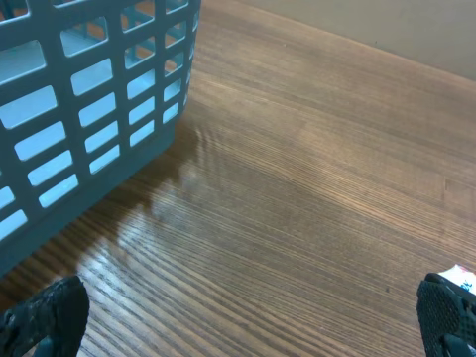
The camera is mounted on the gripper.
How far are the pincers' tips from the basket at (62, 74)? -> 13.7 centimetres
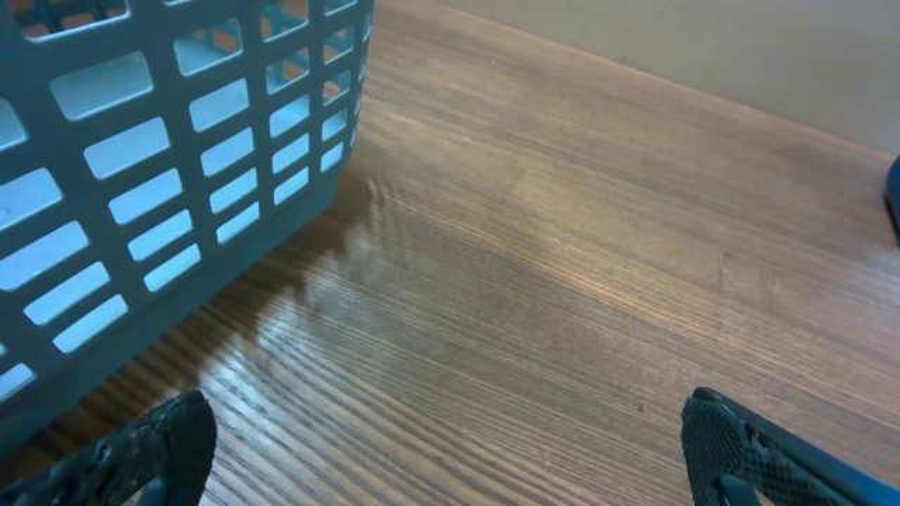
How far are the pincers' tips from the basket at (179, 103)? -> 13.7 centimetres
